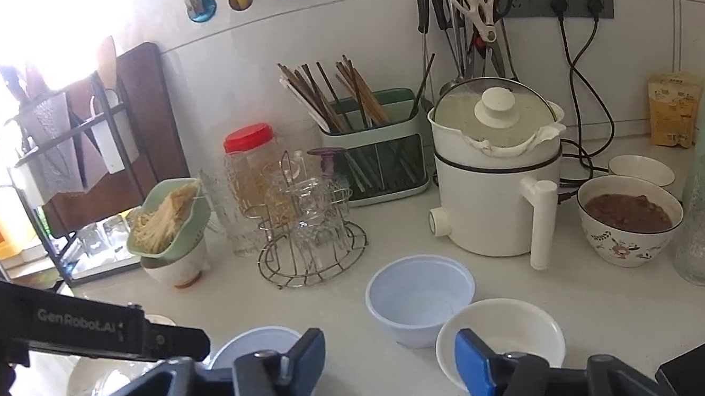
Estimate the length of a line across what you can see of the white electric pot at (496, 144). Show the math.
Real size ≈ 15.5 cm
Opposite edges: (436, 166), (559, 177)
Apparent size = √((559 - 436)² + (177 - 166)²) = 123 px
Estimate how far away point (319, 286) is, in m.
0.521
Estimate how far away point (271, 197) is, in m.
0.573
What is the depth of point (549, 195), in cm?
38.9
